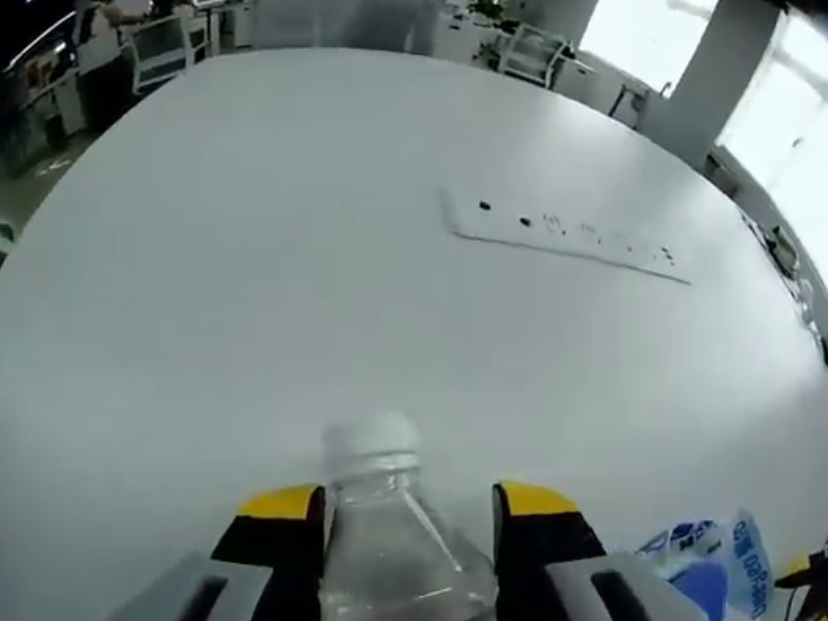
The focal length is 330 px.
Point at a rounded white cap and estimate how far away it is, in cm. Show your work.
Pixel: (379, 434)
Edge pixels: (323, 448), (418, 436)
Size in pixels = √((418 − 323)² + (448 − 436)²) = 96 px
Physical size ≈ 4.1 cm
Depth = focal length × physical size ÷ size in pixels = 330 × 4.1 ÷ 96 = 14.1 cm
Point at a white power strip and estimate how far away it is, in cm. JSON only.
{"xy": [473, 217], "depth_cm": 22.0}
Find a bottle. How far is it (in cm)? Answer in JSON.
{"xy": [407, 596], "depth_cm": 9.7}
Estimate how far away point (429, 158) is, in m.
0.254
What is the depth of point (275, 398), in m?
0.136
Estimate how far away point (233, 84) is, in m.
0.318
